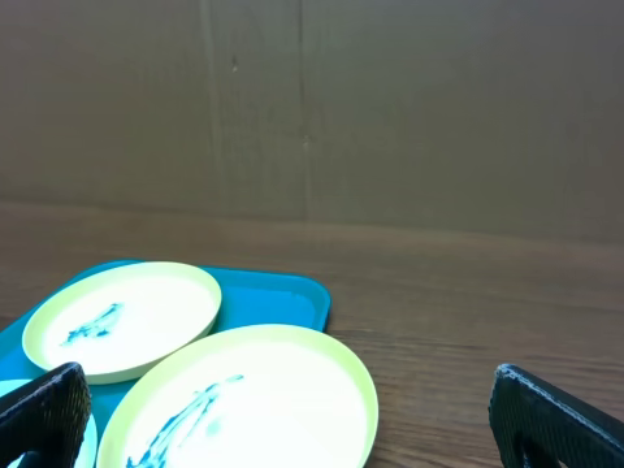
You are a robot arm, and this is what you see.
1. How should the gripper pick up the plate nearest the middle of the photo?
Gently by its rim, keeping it level
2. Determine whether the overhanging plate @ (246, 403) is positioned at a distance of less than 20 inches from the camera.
Yes.
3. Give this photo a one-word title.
Tableware
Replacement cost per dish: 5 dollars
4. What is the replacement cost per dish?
5 dollars
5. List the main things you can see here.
Plates, a blue tray, a wooden surface, black gripper fingers
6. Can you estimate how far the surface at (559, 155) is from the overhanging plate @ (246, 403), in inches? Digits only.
18.6
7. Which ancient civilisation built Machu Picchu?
The Inca
